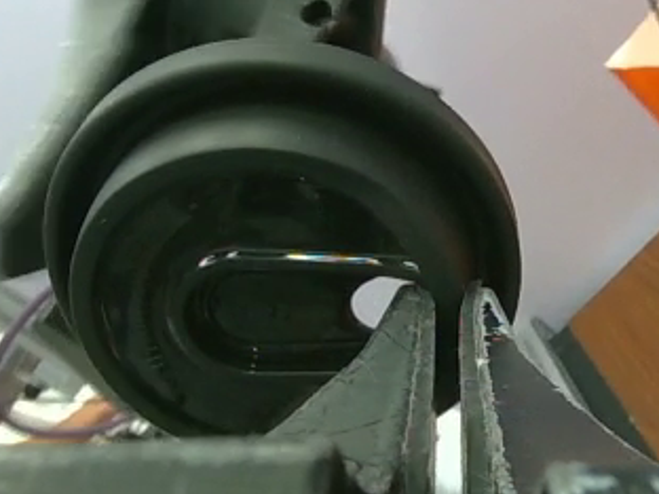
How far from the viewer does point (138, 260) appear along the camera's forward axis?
14.7 centimetres

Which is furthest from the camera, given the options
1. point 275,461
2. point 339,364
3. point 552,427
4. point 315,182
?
point 339,364

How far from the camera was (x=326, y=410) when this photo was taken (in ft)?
0.300

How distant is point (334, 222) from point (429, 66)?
640 millimetres

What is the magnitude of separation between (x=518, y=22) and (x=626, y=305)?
11.57 inches

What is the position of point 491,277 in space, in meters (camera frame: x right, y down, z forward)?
(0.030, 0.006, 0.151)

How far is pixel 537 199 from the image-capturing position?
814mm

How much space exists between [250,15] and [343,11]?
32mm

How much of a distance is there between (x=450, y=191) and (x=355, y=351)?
3.5 centimetres

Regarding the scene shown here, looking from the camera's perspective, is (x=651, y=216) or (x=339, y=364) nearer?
(x=339, y=364)

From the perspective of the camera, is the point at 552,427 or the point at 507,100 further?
the point at 507,100

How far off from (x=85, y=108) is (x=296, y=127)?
79mm

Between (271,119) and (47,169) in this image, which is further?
(47,169)

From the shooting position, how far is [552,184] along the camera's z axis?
0.808 metres

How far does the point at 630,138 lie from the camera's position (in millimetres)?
792

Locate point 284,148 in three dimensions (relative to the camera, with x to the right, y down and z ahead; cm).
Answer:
(-0.7, -1.5, 13.1)

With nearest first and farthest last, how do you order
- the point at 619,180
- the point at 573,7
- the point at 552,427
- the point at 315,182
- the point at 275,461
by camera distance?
the point at 275,461 < the point at 552,427 < the point at 315,182 < the point at 573,7 < the point at 619,180

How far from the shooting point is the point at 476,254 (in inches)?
5.77

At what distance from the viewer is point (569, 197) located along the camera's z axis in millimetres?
815

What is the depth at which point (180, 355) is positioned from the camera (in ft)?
0.515

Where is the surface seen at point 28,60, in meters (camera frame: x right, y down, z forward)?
(-0.244, -0.154, 0.716)

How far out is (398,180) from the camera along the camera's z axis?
0.135m

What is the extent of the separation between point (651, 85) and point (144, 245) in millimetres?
428
